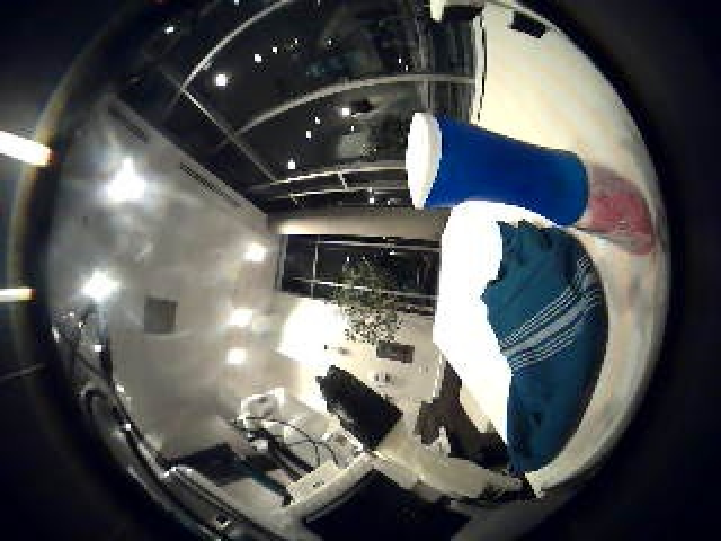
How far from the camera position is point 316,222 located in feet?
9.81

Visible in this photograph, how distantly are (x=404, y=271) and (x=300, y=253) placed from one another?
2370mm

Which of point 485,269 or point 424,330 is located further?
point 424,330

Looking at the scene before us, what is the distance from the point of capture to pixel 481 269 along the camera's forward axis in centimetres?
53.3

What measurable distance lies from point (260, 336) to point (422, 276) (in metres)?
3.62

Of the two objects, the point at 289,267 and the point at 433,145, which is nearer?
the point at 433,145

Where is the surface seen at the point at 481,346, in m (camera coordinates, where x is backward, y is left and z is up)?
(-0.421, -0.363, -0.242)

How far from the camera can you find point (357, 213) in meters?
2.85

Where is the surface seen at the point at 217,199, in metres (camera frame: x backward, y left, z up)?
(-2.139, 2.323, 1.076)

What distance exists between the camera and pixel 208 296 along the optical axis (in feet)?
6.97

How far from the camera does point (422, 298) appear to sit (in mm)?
3293

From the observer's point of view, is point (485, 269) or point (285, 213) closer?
point (485, 269)

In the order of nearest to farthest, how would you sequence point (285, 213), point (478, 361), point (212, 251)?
point (478, 361) < point (212, 251) < point (285, 213)

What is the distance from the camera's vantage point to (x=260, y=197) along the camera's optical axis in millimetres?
2909

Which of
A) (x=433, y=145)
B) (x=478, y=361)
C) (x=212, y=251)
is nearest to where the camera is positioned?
(x=433, y=145)

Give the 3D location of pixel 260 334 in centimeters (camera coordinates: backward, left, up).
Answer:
(-312.9, 211.3, -144.6)

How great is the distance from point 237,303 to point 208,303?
582mm

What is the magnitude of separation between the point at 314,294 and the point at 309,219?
155.4 centimetres

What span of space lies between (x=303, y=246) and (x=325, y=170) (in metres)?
2.06

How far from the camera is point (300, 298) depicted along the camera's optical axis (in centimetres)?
345.2

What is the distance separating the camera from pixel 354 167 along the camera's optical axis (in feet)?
7.26

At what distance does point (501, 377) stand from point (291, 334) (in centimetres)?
361.1

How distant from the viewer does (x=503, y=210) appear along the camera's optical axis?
0.38 m
